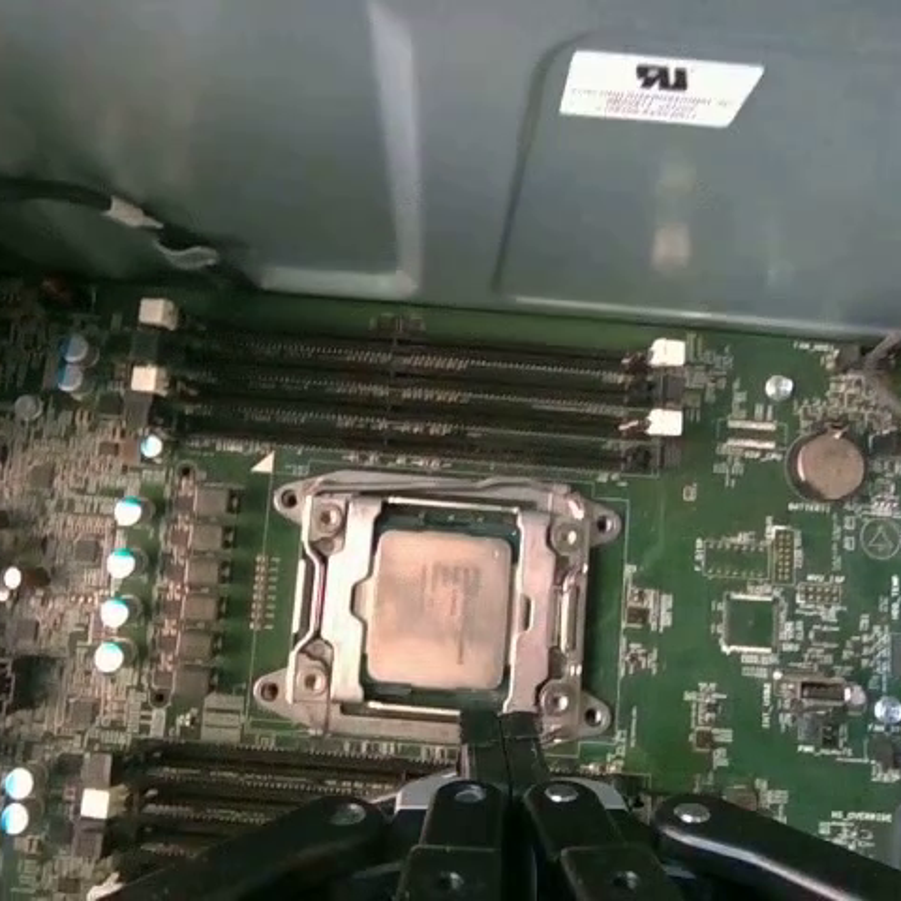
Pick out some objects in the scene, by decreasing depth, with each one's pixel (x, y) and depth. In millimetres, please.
1. black RAM slot: [211, 336], 226 mm
2. cylindrical capacitor: [76, 348], 218 mm
3. cylindrical capacitor: [70, 378], 216 mm
4. cylindrical capacitor: [128, 511], 211 mm
5. cylindrical capacitor: [122, 564], 209 mm
6. cylindrical capacitor: [115, 612], 208 mm
7. cylindrical capacitor: [111, 656], 206 mm
8. cylindrical capacitor: [15, 577], 205 mm
9. cylindrical capacitor: [21, 783], 202 mm

